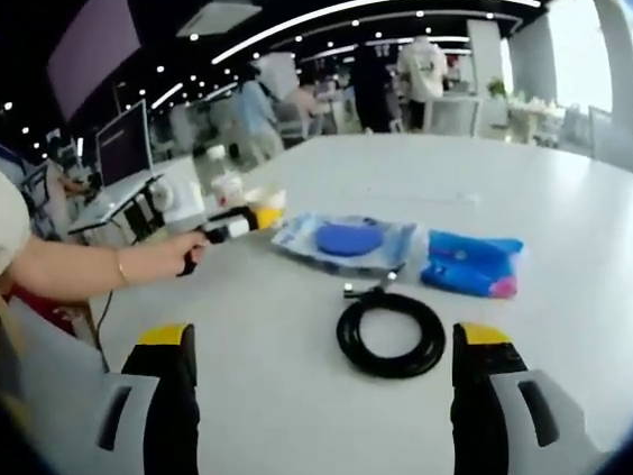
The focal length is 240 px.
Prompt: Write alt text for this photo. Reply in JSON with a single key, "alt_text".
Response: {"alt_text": "Wide-angle view over a white table with a coiled black cable and two soft packets, a person's arm reaching in from the left, and an office-like room behind."}

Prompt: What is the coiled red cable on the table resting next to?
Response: The coiled cable is black, not red, and it rests next to the packets.

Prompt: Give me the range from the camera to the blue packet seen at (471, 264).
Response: The blue packet seen at (471, 264) has a depth from the camera of 24.6 cm.

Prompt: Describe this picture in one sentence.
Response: A gripper with yellow-tipped jaws faces a white table holding two packets and a coiled black cable, while someone at the left holds out a tool-like object and other people are in the room behind.

